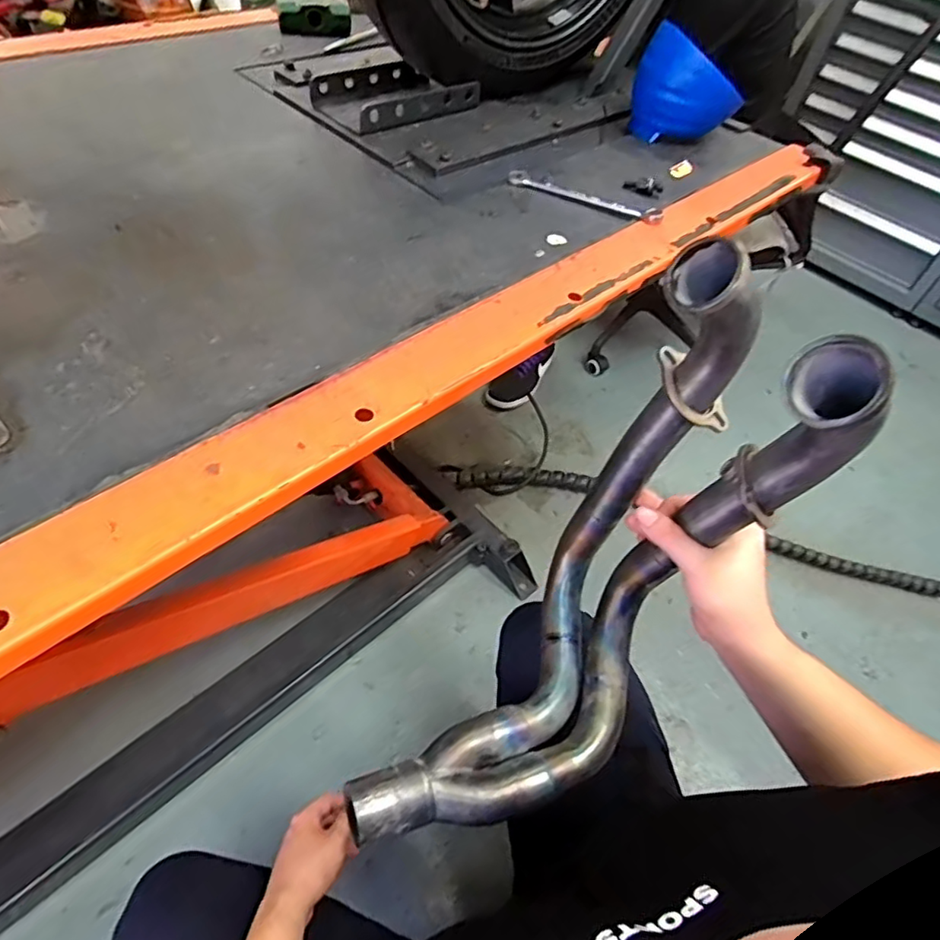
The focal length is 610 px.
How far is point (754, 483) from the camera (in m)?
0.36
